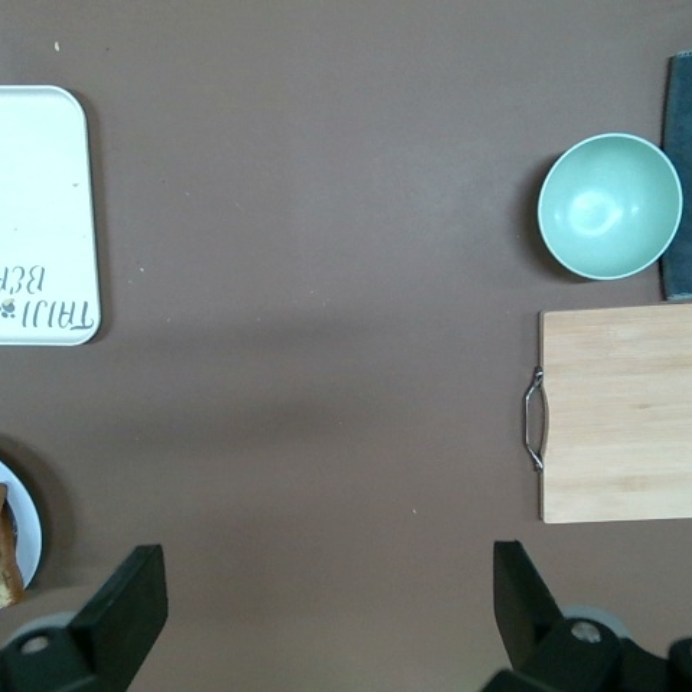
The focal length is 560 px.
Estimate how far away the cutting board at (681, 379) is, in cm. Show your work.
Actual size ≈ 23.4 cm
Opposite edges: (679, 304), (687, 516)
Size in the image = √((687 − 679)² + (516 − 304)²) = 212 px
Distance from the camera = focal length × actual size ÷ size in the image = 560 × 23.4 ÷ 212 = 61.8 cm
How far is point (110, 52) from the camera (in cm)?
55.7
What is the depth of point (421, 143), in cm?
56.1
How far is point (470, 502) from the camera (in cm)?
62.4
